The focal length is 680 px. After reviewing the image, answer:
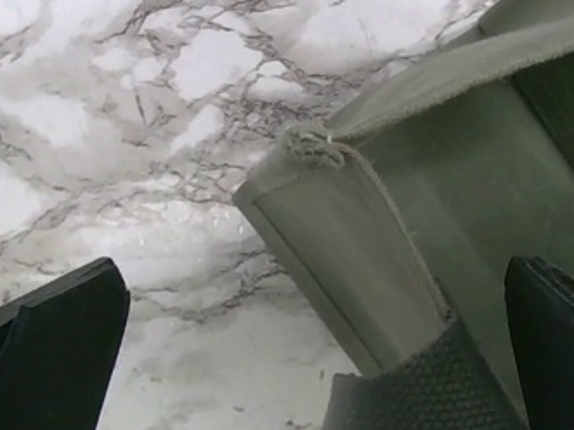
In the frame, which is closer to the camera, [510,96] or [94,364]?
[94,364]

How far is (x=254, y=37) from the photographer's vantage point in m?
0.441

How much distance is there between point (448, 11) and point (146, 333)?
0.289 m

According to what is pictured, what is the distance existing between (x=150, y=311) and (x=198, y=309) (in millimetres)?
29

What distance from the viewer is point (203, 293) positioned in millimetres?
435

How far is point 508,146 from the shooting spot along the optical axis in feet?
1.446

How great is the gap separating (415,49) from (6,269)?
0.294 m

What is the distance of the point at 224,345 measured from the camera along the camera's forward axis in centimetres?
43.5

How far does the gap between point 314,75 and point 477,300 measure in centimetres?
18.2

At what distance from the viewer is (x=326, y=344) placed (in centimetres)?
43.9

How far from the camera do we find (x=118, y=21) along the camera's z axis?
1.428 ft

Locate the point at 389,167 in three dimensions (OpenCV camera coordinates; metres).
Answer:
(0.067, -0.031, 0.437)

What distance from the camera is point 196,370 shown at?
433 mm

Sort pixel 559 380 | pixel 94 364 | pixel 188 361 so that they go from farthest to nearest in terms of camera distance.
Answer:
pixel 188 361 → pixel 94 364 → pixel 559 380

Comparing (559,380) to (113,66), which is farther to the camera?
(113,66)

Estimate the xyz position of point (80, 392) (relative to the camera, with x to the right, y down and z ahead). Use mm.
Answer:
(-37, 32, 128)

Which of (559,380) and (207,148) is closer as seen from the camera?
(559,380)

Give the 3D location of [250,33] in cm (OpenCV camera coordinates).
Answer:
(-2.3, -11.8, 44.1)

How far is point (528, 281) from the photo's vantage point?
13.1cm

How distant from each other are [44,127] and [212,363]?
0.587ft

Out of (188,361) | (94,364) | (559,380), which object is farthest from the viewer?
(188,361)

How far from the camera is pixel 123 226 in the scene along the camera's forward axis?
432mm

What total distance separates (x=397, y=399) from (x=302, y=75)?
334 millimetres
